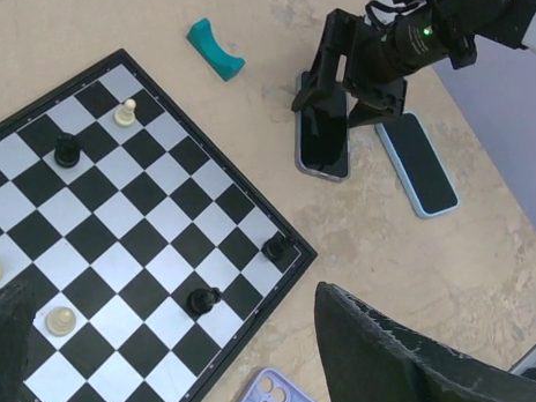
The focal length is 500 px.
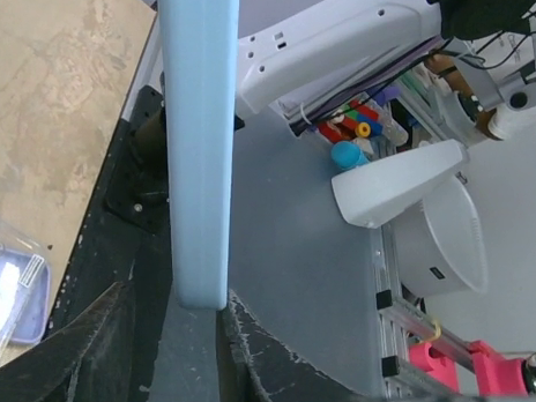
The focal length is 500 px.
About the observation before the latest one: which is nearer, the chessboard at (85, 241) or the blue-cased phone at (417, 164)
chessboard
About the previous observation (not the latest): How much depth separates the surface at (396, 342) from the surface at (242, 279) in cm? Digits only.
40.5
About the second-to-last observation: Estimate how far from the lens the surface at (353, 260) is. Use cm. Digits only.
60.8
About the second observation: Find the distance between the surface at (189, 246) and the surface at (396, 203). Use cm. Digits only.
78.2
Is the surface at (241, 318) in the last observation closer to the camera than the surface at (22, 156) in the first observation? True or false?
true
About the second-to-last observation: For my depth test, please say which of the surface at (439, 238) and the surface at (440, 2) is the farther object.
surface at (439, 238)
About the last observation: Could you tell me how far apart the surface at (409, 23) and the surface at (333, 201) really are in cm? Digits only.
46.7
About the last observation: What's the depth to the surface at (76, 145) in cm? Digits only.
50.6
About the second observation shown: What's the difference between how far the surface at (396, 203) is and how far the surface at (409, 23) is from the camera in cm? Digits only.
42.7
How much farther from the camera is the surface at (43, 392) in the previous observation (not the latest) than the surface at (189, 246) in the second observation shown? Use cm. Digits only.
27.4
